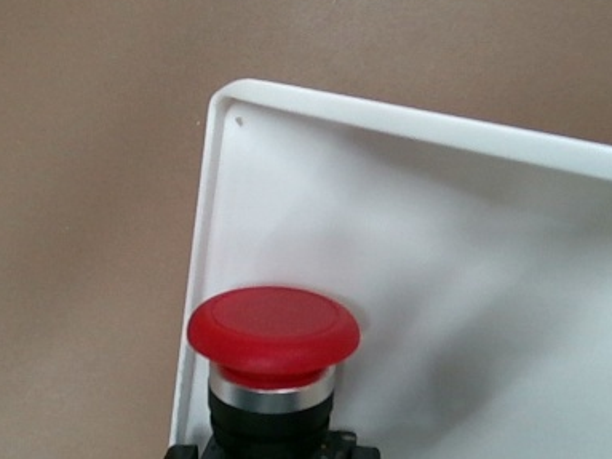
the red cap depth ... 0.132 m.
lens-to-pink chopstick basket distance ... No pink chopstick basket in view.
